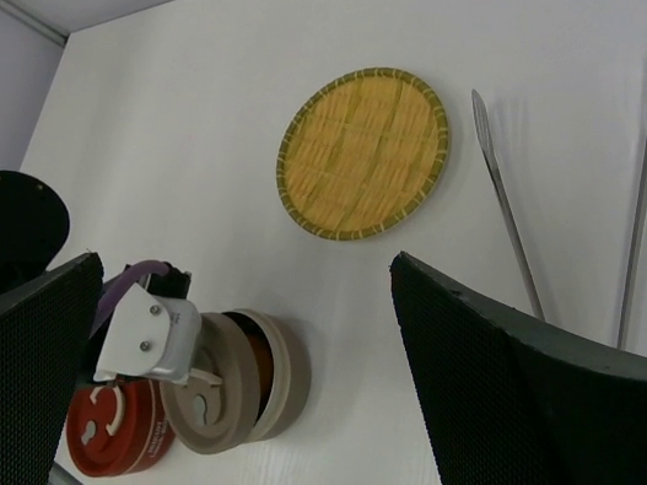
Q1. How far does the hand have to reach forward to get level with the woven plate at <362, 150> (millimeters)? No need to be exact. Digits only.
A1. 256

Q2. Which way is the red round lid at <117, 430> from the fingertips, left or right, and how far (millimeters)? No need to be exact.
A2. left: 134

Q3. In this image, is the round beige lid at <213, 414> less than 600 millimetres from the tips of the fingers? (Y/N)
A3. Y

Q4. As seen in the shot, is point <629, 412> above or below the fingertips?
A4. below

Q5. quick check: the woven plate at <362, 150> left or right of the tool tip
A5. right

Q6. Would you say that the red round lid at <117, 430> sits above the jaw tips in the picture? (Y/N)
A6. N

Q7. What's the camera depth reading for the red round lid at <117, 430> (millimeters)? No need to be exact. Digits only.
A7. 475

